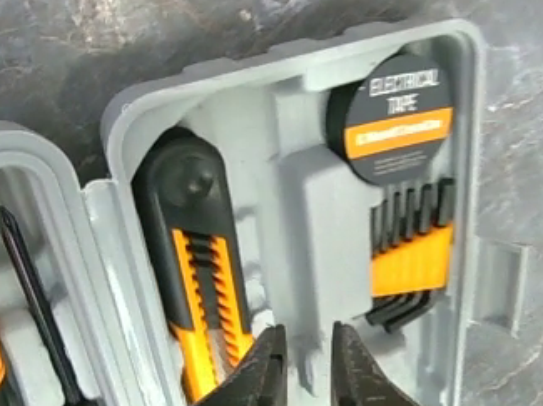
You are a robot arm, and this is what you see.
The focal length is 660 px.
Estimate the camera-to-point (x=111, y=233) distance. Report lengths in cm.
approx. 17.0 cm
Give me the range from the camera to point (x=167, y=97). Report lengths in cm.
approx. 16.4 cm
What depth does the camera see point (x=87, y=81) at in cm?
approx. 17.6 cm
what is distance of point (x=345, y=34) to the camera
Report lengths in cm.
approx. 19.0 cm
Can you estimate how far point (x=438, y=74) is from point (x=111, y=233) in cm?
approx. 11.2 cm
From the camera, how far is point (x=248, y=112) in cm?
approx. 19.8 cm
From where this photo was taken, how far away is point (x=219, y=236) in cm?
approx. 18.8 cm
